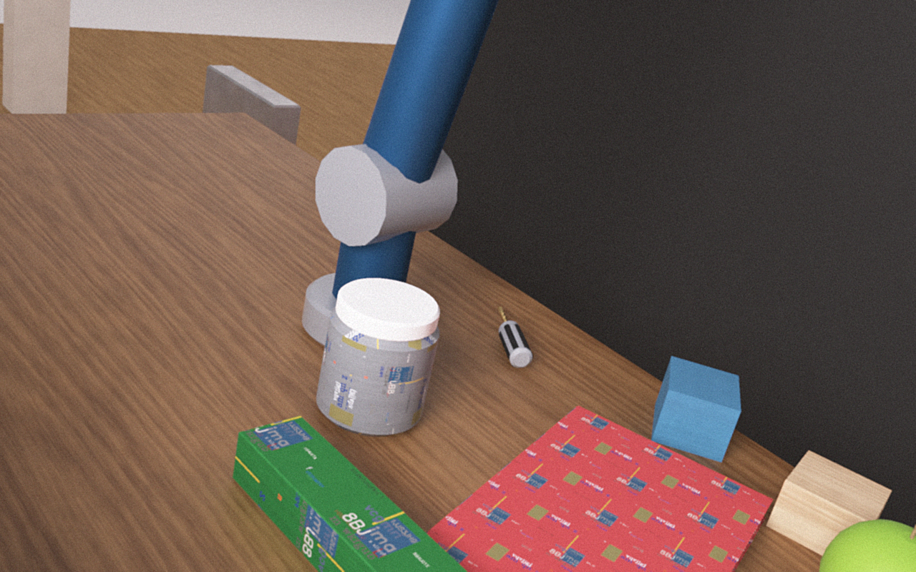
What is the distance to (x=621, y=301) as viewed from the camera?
1332 millimetres

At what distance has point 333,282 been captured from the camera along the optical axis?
86.9 cm

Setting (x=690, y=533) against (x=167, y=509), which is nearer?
(x=167, y=509)

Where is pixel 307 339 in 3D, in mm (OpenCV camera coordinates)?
(-131, 47, 834)

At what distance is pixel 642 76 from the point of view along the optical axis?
1.26 meters

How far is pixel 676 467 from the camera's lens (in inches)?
28.90

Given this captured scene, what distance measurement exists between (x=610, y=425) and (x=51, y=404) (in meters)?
0.42

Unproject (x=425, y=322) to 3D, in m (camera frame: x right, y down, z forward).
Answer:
(-0.024, 0.026, 0.692)

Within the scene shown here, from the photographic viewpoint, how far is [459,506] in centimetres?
63.4

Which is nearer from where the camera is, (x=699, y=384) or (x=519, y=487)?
(x=519, y=487)

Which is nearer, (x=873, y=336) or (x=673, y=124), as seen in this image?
(x=873, y=336)

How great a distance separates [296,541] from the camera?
590mm

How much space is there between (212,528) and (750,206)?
0.80 m

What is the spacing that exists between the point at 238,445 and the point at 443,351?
0.905 ft

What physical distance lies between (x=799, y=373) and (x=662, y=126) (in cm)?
35.8

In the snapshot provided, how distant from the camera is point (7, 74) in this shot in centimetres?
340.1

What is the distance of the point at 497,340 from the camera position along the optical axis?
0.91 m
